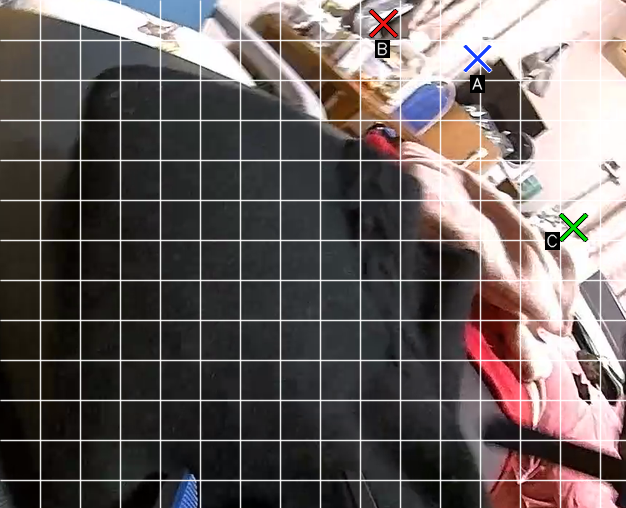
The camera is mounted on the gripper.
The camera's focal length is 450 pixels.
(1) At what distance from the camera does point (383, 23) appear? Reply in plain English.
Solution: In camera coordinates, point (383, 23) has a depth of 1.56 meters.
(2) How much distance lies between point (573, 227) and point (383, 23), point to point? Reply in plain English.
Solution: A string stretched from point (573, 227) to point (383, 23) would measure 2.00 meters.
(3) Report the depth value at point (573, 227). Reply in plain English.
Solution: Point (573, 227) is at a depth of 2.72 meters.
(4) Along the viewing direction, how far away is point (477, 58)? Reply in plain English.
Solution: The depth at point (477, 58) is 2.10 meters.
